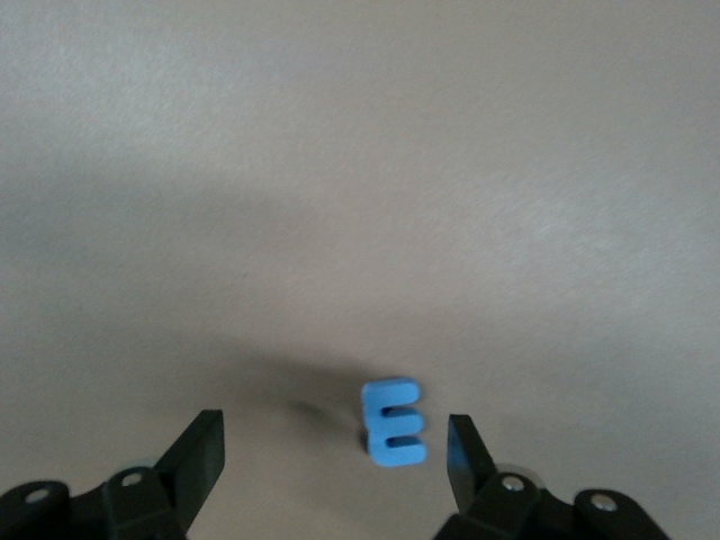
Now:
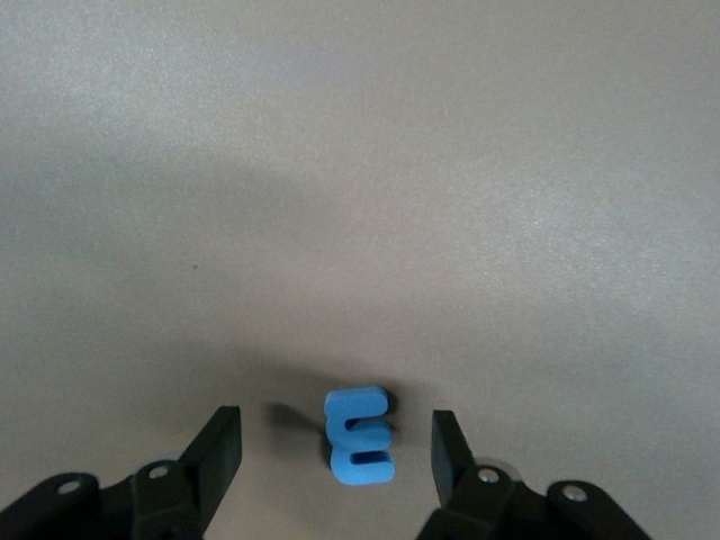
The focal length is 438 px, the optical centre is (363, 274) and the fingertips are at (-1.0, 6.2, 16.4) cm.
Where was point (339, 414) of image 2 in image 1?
[375, 403]
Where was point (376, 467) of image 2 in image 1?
[409, 450]
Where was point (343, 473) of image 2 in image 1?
[379, 455]
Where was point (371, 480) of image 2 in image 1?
[405, 462]
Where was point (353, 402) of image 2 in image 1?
[387, 391]
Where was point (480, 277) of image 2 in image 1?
[498, 277]
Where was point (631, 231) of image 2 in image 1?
[630, 233]
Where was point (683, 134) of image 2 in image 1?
[675, 145]
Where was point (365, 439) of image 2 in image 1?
[398, 425]
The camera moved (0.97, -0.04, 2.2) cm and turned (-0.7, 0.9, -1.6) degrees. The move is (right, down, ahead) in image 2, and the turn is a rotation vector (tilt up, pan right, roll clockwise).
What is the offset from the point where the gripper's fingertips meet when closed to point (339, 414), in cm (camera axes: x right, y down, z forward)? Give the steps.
Match in image 1: (375, 403)
Lens distortion: small
Corrected for the turn = (375, 403) rotated by (0.7, -0.9, 1.6) degrees = (365, 397)
Shift in x = 365 − 339 = 26 px
Pixels from centre = 365 − 363 = 2 px
Depth = (focal length × move right − pixels from centre × move ahead) ÷ shift = (438 × 0.97 − 2 × 2.2) ÷ 26 = (424.86 − 4.4) ÷ 26 = 420.46 ÷ 26 = 16.2 cm
Right of the camera = (x − centre x) × depth ÷ focal length = (339 − 363) × 16.2 ÷ 438 = -0.9 cm
Down from the camera = (y − centre y) × depth ÷ focal length = (414 − 274) × 16.2 ÷ 438 = 5.2 cm
From the fingertips = (right, down, depth) − fingertips = (-0.9, 5.2, 16.2) − (-1.0, 6.2, 16.4) = (0.1, -1.0, -0.2) cm
Would closing now pinch that exact spot? maybe
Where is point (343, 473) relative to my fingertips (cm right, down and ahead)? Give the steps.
Match in image 1: (379, 455)
Lens distortion: small
Corrected for the turn = (379, 455) rotated by (0.7, -0.9, 1.6) degrees = (367, 449)
Shift in x = 367 − 343 = 24 px
Pixels from centre = 367 − 363 = 4 px
Depth = (focal length × move right − pixels from centre × move ahead) ÷ shift = (438 × 0.97 − 4 × 2.2) ÷ 24 = (424.86 − 8.8) ÷ 24 = 416.06 ÷ 24 = 17.3 cm
Right of the camera = (x − centre x) × depth ÷ focal length = (343 − 363) × 17.3 ÷ 438 = -0.8 cm
Down from the camera = (y − centre y) × depth ÷ focal length = (473 − 274) × 17.3 ÷ 438 = 7.9 cm
From the fingertips = (right, down, depth) − fingertips = (-0.8, 7.9, 17.3) − (-1.0, 6.2, 16.4) = (0.2, 1.7, 0.9) cm
Would closing now pinch that exact spot? maybe
